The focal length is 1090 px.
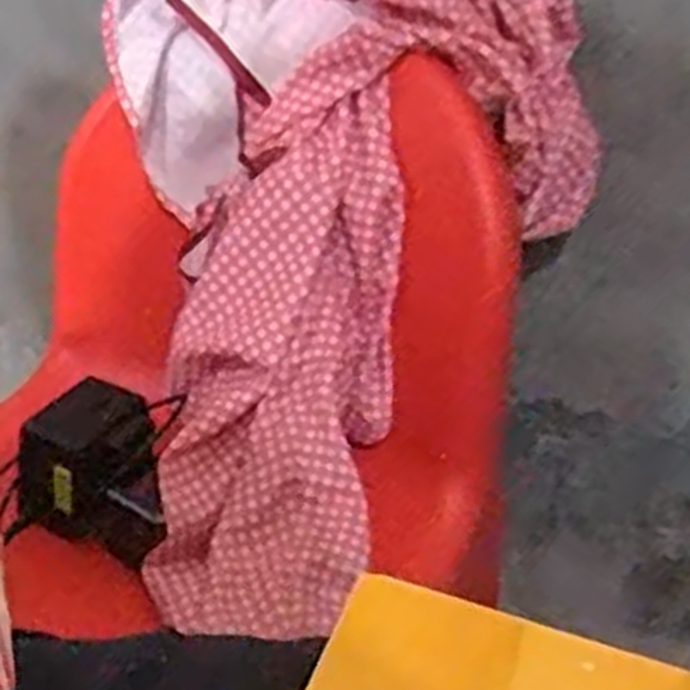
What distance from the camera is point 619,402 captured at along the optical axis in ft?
2.710

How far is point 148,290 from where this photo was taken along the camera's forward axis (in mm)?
743

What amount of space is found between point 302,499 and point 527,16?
307 mm

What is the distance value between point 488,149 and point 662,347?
23.1 centimetres

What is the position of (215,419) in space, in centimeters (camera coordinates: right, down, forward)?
(-7.6, 4.3, 62.5)

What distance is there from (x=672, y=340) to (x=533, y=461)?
0.470 feet

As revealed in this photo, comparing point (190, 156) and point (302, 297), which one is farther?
point (190, 156)

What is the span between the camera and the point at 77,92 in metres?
0.839

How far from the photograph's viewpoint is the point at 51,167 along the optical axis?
0.873 metres

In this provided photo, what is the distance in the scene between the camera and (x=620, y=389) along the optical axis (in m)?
0.821

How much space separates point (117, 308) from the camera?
29.77 inches

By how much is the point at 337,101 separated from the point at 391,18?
5.3 centimetres

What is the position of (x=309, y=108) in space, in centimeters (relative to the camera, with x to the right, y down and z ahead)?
(-2.3, -13.7, 65.0)

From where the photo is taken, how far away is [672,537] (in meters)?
0.854

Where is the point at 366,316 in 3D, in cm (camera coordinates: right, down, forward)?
(1.0, -1.6, 66.8)

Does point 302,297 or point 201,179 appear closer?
point 302,297

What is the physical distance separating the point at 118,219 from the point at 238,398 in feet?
0.587

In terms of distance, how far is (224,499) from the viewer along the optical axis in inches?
23.67

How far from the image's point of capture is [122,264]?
742mm

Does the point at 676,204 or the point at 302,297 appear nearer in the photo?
the point at 302,297

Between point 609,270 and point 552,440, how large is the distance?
14.6 cm
